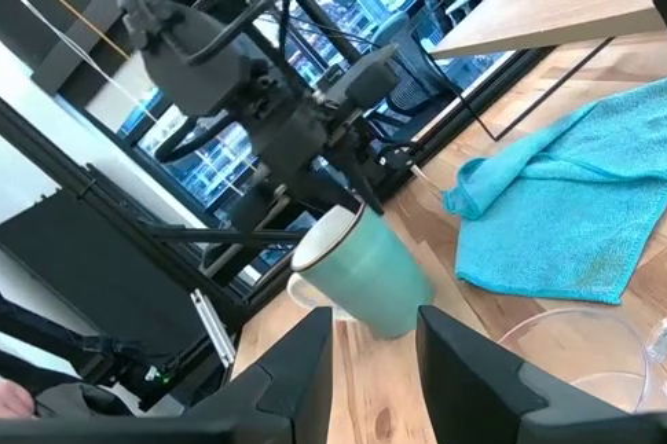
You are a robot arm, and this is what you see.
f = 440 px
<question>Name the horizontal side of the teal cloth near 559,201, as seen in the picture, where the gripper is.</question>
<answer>left</answer>
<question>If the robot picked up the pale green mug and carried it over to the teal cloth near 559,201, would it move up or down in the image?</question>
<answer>up</answer>
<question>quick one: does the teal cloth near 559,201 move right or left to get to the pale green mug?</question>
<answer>left</answer>
